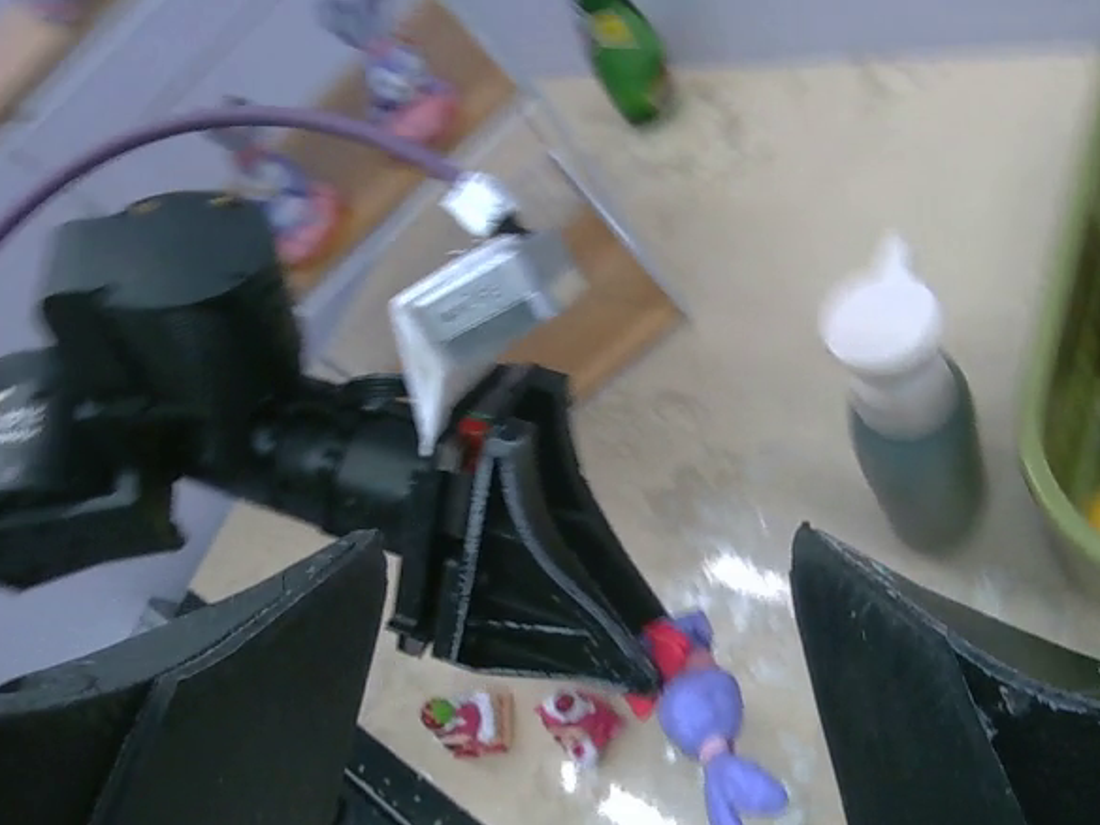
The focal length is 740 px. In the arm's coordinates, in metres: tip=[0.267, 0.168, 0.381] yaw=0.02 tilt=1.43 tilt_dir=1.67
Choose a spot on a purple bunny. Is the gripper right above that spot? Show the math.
Purple bunny: at (699, 711)
Where the gripper would land: (887, 764)
Offset right in the picture ≈ -0.027 m
Offset up in the picture ≈ -0.007 m (measured parallel to the ground, though from here the point appears above the landing spot)
Picture right, in the arm's axes = (cos(yaw), sin(yaw)) = (cos(0.02), sin(0.02)) = (1.000, 0.020)
Picture up, in the arm's axes = (-sin(yaw), cos(yaw)) = (-0.020, 1.000)
Move = offset right × picture right + offset up × picture up = -0.027 × (1.000, 0.020) + (-0.007) × (-0.020, 1.000) = (-0.027, -0.008) m
Target = tip + move = (0.267, 0.168) + (-0.027, -0.008) = (0.240, 0.160) m
Distance to move = √((-0.027)² + (-0.008)²) = 0.028 m
Lined up (within 0.02 m)? 0.028 ≥ 0.02, so no
